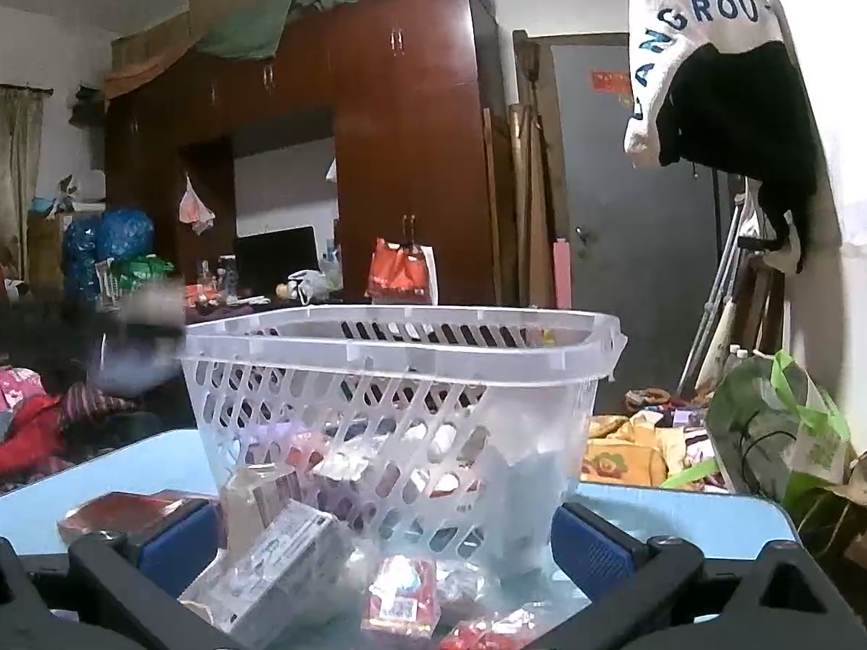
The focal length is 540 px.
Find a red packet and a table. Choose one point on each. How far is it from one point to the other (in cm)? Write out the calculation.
Red packet: at (400, 597), depth: about 17.7 cm
Table: at (680, 517), depth: about 31.8 cm
Gap across the image: about 19.5 cm
Depth gap = 31.8 - 17.7 = 14.1 cm
Total distance = sqrt(gap across the image^2 + depth gap^2) = sqrt(19.5^2 + 14.1^2) = 24.1 cm
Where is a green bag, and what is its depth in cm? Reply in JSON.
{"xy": [781, 431], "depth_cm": 76.5}
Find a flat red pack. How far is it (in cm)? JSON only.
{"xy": [127, 514], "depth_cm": 25.0}
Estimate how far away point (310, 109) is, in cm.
257.1
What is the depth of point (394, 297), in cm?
250.4
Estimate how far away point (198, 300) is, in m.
3.100
